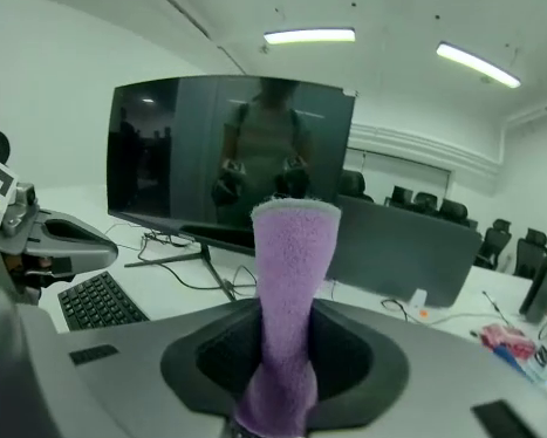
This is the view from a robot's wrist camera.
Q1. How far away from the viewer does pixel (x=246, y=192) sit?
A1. ~34.8 centimeters

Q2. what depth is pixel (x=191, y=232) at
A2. ~39.2 centimeters

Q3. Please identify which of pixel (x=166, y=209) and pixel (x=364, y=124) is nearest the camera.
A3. pixel (x=166, y=209)

